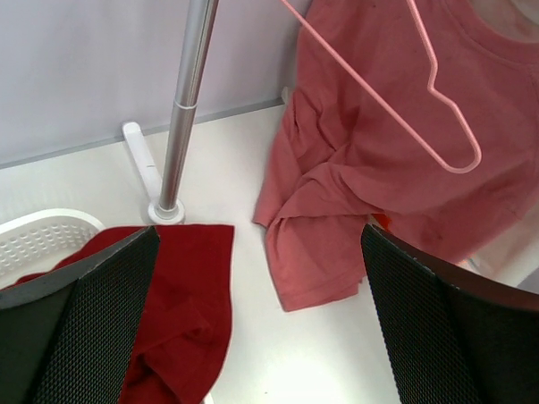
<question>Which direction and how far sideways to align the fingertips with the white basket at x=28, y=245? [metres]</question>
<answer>0.301 m left, more or less.</answer>
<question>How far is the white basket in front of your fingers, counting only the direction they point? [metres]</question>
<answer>0.152 m forward.</answer>
